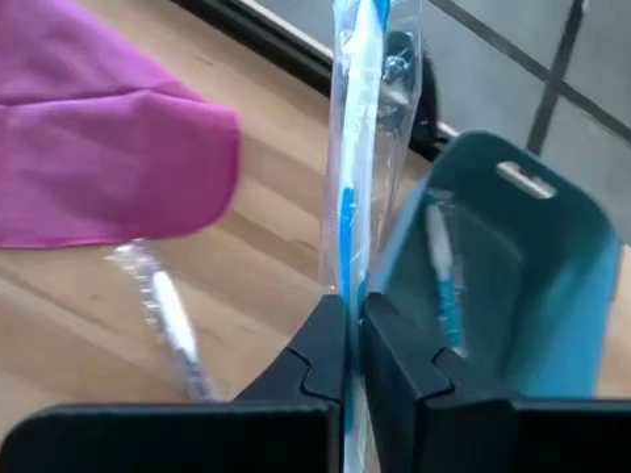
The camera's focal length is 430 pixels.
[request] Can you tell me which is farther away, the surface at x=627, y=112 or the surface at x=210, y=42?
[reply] The surface at x=627, y=112
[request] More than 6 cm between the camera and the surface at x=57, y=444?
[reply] No
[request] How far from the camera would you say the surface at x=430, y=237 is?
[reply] 33.9 cm
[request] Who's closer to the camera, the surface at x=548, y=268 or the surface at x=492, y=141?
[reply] The surface at x=492, y=141
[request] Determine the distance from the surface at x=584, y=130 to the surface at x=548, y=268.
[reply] 190.1 cm
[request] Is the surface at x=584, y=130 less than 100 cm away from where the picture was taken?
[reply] No
